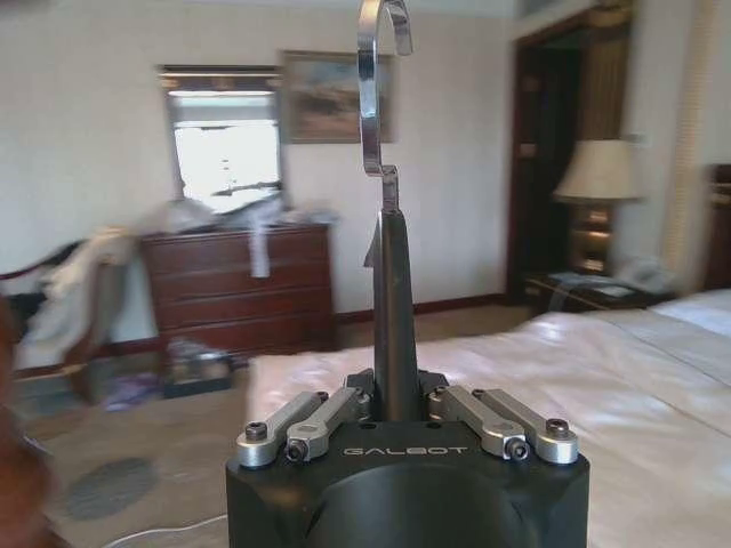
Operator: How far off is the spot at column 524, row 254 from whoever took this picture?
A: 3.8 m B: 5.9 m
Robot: A: 3.8 m
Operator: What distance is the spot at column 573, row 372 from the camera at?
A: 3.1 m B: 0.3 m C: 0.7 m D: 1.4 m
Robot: D: 1.4 m
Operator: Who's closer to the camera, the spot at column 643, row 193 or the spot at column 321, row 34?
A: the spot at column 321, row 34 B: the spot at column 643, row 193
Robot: B: the spot at column 643, row 193
